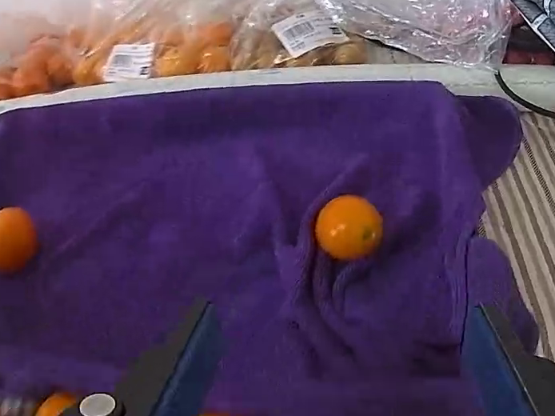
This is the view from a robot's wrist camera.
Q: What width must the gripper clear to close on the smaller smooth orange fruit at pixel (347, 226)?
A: 3.3 centimetres
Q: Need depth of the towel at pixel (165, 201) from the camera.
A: 28.3 centimetres
